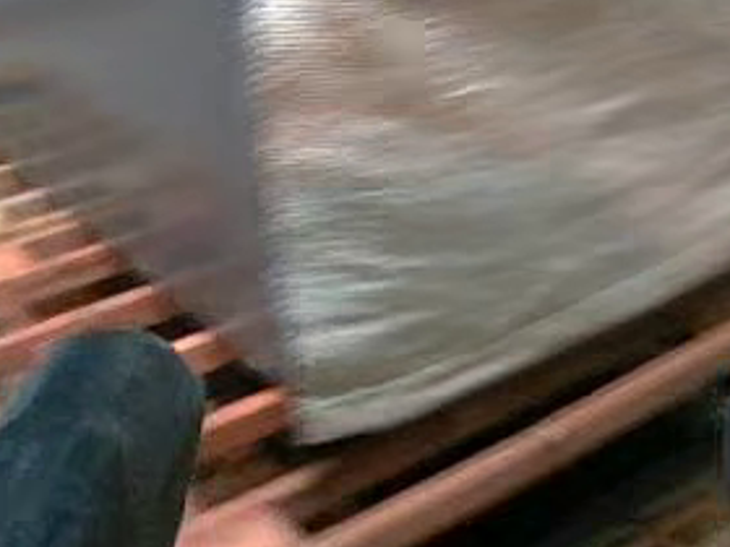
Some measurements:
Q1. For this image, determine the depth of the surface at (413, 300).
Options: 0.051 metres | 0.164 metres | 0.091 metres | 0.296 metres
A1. 0.296 metres

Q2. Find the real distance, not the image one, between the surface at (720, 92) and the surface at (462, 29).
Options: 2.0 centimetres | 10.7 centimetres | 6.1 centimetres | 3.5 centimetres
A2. 10.7 centimetres

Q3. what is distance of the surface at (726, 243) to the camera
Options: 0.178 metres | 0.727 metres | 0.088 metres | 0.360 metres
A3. 0.360 metres

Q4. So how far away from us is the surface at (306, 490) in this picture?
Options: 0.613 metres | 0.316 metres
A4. 0.316 metres

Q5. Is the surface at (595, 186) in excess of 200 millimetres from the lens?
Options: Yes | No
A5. Yes

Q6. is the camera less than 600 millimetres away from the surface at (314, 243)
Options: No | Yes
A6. Yes

